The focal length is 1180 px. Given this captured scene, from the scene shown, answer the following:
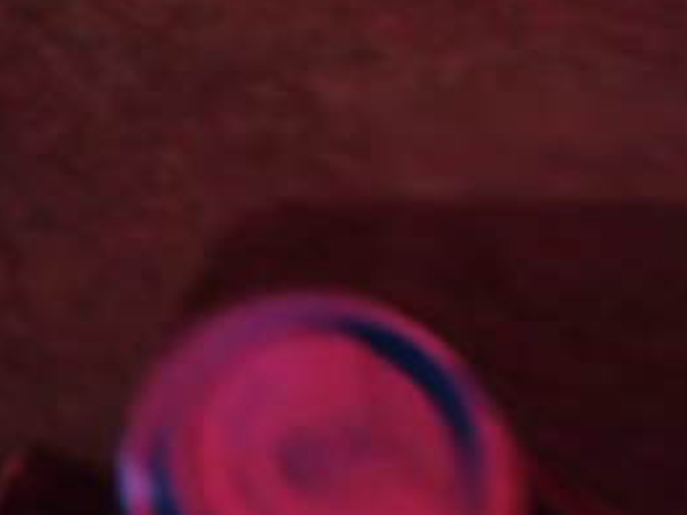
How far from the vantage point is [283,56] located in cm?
18.3

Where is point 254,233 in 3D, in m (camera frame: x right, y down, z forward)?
(-0.012, -0.003, 0.163)

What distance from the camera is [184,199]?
0.538ft

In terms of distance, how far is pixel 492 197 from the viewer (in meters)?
0.175

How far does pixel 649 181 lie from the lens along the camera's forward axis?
182 mm

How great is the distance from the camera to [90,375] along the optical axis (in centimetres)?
14.6

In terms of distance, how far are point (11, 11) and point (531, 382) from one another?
0.095 metres

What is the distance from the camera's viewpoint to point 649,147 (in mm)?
185

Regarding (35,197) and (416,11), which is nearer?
(35,197)

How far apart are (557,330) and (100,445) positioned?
64 millimetres

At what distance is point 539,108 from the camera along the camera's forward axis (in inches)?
7.32

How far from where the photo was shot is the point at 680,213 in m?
0.179

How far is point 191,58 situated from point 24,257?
0.044m

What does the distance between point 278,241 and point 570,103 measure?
5.5 centimetres

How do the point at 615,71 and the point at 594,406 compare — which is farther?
the point at 615,71

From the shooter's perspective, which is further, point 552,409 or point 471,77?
point 471,77

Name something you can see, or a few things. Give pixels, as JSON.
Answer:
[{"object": "blue-rimmed coffee capsule", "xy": [322, 490]}]

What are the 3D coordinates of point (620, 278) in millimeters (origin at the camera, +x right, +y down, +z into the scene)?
(38, 3, 171)
